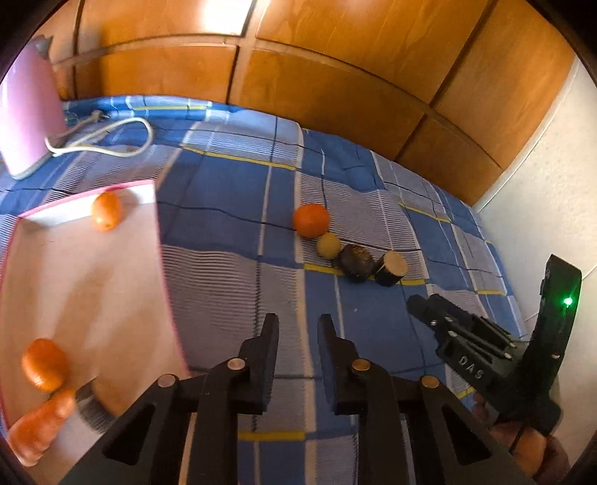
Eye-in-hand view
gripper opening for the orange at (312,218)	3.8 cm
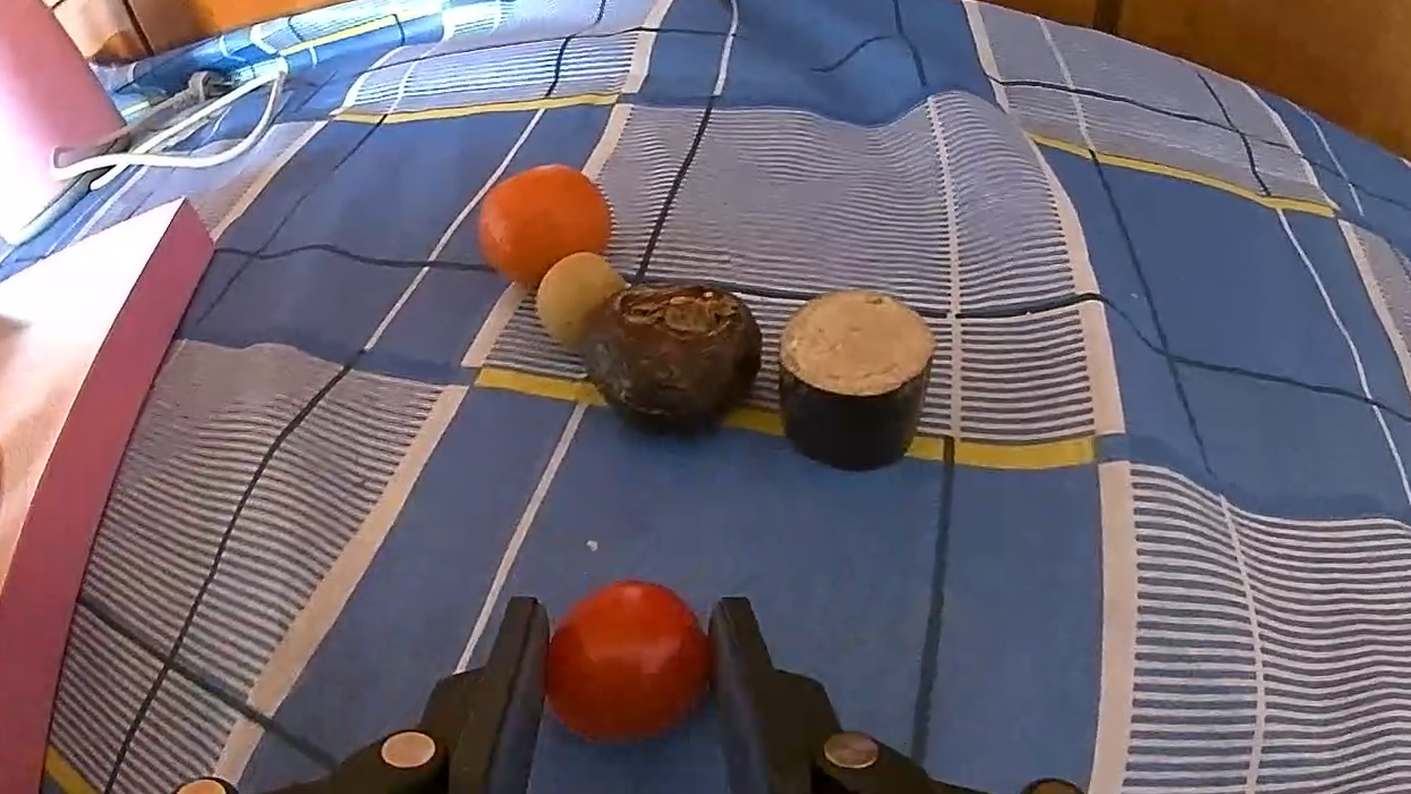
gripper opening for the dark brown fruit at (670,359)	4.2 cm
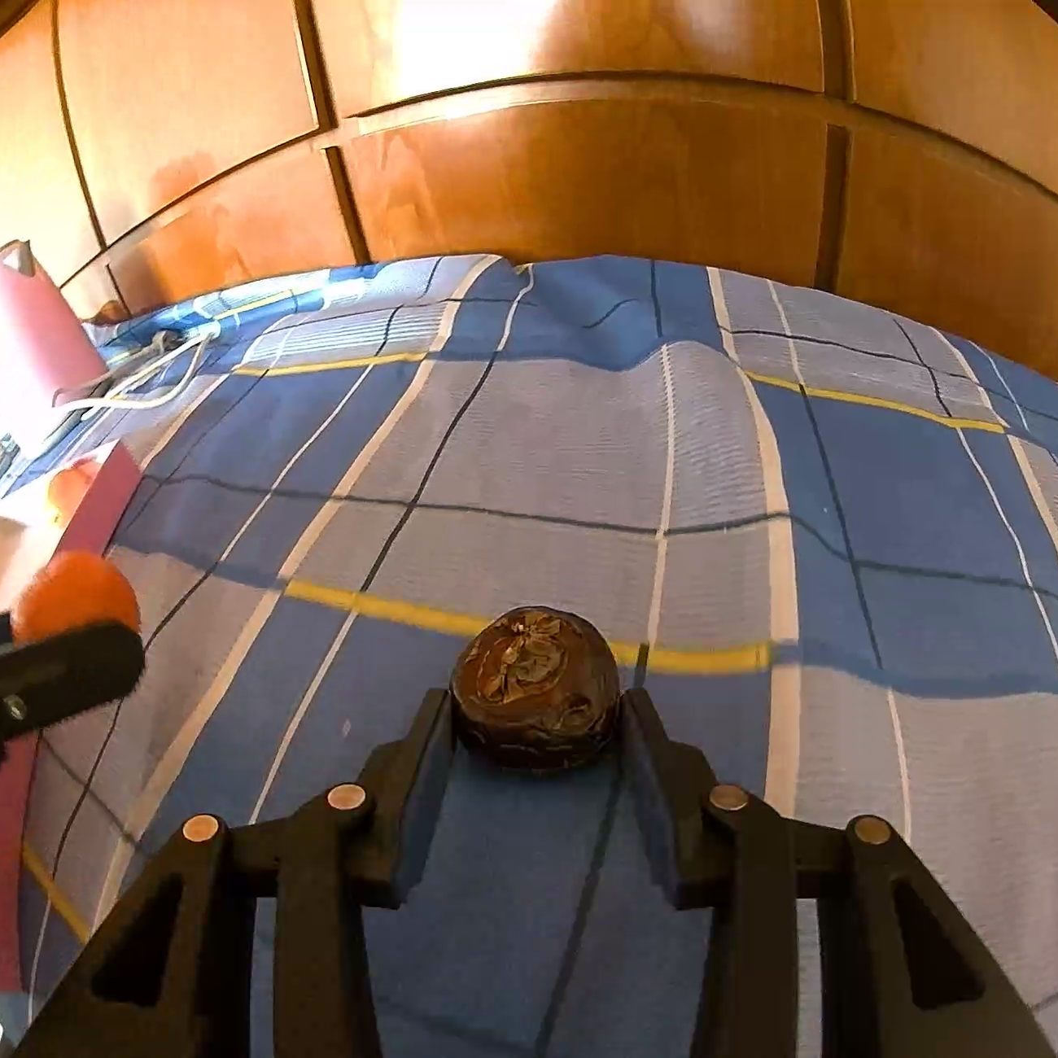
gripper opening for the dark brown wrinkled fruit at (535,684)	3.9 cm
